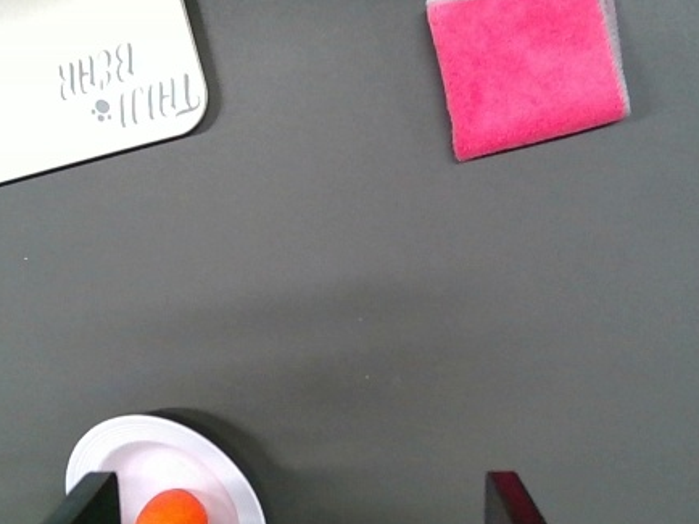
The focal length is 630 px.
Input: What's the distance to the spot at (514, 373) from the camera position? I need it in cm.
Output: about 51 cm
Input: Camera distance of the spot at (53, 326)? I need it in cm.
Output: about 61 cm
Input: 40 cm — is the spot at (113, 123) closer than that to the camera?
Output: no
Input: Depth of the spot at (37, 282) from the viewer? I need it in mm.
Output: about 605 mm
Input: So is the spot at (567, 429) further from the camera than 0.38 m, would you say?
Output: yes
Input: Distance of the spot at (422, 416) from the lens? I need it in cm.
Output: about 54 cm
